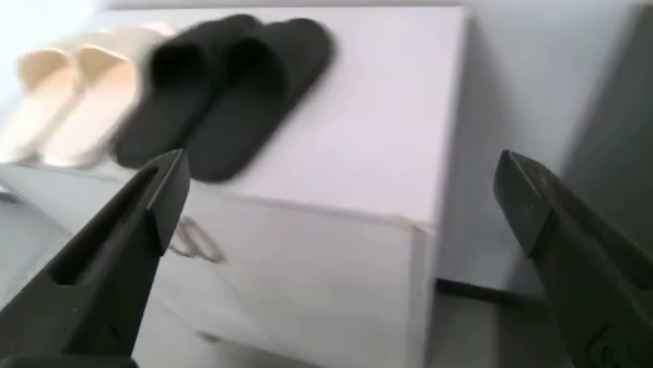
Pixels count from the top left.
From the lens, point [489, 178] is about 77cm away.
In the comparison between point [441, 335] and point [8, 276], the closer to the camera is point [441, 335].
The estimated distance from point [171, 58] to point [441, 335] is 85cm.
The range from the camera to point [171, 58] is 45cm.
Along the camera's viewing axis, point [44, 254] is 120cm out.
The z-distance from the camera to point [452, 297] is 102cm.
